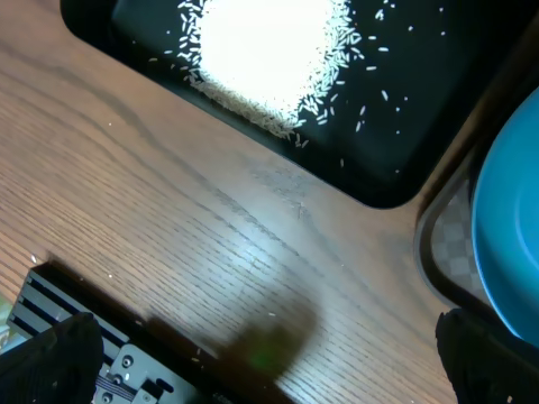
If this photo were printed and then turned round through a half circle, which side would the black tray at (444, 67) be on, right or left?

left

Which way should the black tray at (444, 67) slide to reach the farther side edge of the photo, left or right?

left

